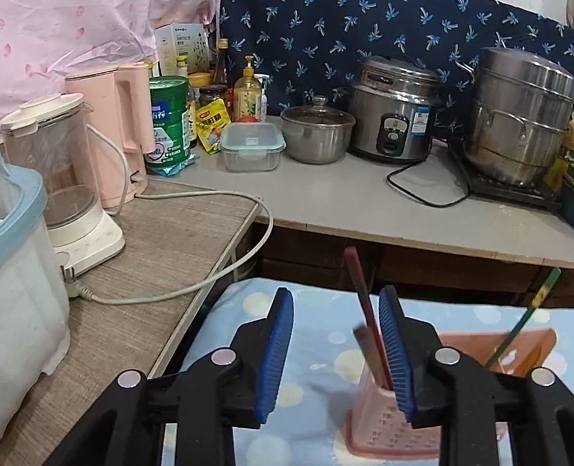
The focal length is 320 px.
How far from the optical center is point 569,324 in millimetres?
378

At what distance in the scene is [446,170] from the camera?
0.801 metres

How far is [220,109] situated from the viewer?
0.833 metres

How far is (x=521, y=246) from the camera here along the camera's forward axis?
522 mm

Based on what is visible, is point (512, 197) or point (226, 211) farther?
point (512, 197)

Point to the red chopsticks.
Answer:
(364, 296)

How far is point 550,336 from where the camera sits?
8.77 inches

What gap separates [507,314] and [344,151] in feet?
1.821

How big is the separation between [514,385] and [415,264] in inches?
25.90

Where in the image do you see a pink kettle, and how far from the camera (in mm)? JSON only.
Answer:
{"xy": [116, 132], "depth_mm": 477}

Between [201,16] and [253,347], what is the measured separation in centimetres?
114.7

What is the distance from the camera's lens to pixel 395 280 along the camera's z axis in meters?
0.714

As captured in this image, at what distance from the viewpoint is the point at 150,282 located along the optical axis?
394mm

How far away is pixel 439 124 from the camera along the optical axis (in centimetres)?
96.2

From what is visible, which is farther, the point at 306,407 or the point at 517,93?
the point at 517,93

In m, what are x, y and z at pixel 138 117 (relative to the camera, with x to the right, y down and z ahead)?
(-0.249, -0.181, 0.466)

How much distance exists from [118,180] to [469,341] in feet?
1.879

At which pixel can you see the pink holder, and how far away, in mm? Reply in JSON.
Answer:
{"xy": [387, 417], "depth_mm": 221}

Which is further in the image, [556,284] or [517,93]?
[556,284]

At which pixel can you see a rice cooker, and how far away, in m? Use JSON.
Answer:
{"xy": [395, 117], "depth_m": 0.714}

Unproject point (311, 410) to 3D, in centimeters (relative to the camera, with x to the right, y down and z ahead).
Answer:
(2.1, 20.0, 32.4)
